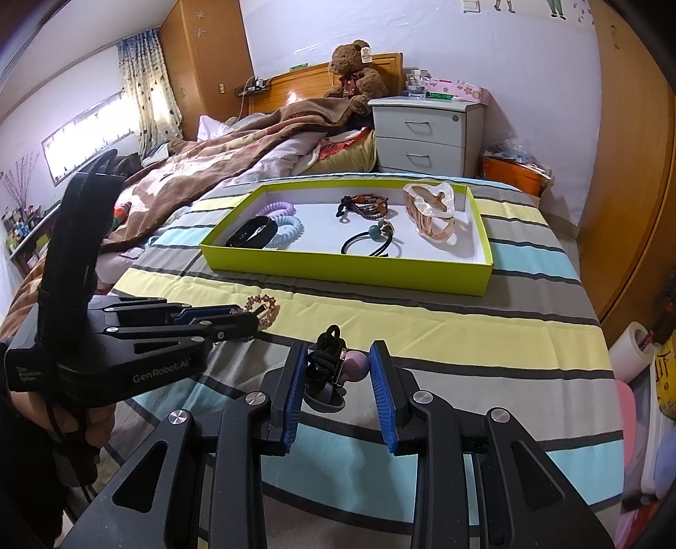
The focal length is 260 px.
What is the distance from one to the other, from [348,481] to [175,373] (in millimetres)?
106

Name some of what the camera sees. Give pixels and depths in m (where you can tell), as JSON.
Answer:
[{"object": "brown blanket", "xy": [237, 148]}, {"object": "lime-green box", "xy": [338, 270], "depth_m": 0.213}, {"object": "purple bead", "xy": [356, 366], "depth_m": 0.113}, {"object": "clip", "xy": [265, 304], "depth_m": 0.216}]

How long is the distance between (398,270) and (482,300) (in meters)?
0.07

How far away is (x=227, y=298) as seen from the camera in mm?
230

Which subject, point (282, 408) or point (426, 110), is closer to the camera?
point (282, 408)

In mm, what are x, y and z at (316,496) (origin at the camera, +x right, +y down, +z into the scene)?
(-11, 116, 106)

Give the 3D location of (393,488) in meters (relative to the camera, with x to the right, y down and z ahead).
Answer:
(0.031, 0.109, 0.105)

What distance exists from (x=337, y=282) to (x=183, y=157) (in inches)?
67.08

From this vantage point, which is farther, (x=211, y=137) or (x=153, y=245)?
(x=211, y=137)

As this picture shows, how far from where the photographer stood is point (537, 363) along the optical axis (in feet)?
0.45

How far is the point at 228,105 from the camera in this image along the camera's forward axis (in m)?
1.70

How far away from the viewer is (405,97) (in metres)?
0.90

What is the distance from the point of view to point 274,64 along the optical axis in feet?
4.96

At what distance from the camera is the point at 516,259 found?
0.21 m

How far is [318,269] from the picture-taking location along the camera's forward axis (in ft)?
0.72

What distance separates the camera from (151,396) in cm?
15.9

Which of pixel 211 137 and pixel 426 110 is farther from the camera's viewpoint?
pixel 211 137

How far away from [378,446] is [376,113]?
43.62 inches
